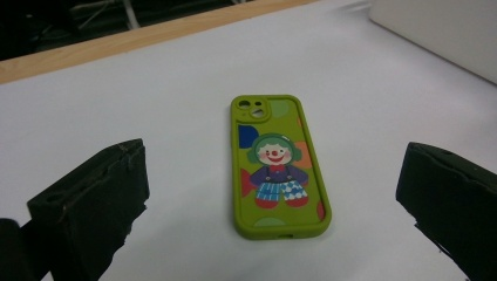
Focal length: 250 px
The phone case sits 20.2 cm from the camera.
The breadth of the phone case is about 7.4 cm.
